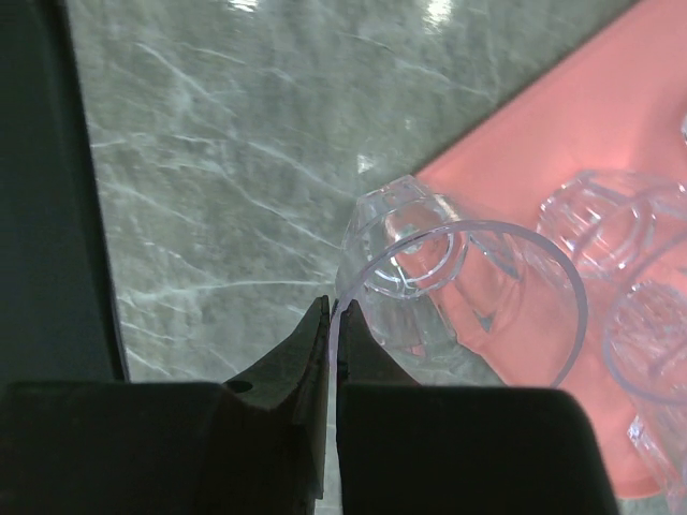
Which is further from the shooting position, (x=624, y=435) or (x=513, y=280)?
(x=624, y=435)

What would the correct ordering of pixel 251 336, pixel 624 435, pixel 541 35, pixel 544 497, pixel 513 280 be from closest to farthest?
pixel 544 497
pixel 541 35
pixel 513 280
pixel 251 336
pixel 624 435

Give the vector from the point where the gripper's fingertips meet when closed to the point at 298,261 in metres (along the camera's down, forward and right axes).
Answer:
(-0.015, 0.092, -0.025)

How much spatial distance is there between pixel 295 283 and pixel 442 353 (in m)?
0.100

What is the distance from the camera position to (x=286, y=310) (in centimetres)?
25.6

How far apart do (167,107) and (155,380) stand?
17.8 cm

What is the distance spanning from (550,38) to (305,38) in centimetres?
11.2

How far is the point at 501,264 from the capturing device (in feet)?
0.766

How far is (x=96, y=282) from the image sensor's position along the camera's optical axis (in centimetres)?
24.8

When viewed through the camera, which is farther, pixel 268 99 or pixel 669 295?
pixel 669 295

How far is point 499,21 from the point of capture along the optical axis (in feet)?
0.620

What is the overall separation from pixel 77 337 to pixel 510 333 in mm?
269

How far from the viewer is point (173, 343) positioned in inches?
10.52

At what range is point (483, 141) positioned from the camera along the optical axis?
0.206 m

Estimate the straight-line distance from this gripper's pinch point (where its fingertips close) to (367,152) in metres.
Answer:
0.097

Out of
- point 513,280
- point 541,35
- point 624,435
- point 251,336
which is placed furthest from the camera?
point 624,435

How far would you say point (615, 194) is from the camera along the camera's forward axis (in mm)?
221

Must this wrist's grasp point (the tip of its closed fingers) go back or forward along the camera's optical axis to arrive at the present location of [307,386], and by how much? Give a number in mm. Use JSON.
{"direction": "back", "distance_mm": 73}

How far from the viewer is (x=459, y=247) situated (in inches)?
8.82

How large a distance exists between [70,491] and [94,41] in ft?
0.736

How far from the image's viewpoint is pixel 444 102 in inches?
8.03

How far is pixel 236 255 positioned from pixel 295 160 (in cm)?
6.6

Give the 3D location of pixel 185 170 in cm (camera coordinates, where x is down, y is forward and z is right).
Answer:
(-4.5, 21.9, -8.7)

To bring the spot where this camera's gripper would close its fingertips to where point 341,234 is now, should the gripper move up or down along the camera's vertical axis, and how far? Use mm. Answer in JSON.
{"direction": "up", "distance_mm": 30}

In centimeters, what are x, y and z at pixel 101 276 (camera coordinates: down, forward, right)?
(1.2, 24.7, -14.7)

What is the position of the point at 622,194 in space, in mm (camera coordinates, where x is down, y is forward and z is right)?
(-32, 221, 143)

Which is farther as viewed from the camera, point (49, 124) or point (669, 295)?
point (669, 295)
